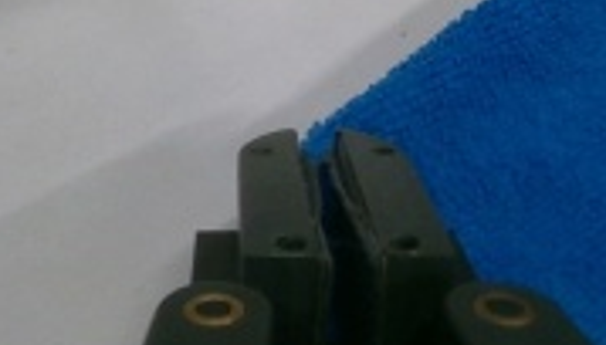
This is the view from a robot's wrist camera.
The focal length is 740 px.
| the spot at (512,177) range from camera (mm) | 109 |
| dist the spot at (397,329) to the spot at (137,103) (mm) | 66 |
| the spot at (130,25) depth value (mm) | 129 |
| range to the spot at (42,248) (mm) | 107 |
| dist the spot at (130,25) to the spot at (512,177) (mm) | 70 |
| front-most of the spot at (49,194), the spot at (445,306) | spot at (445,306) |
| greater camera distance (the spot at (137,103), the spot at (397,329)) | spot at (137,103) |
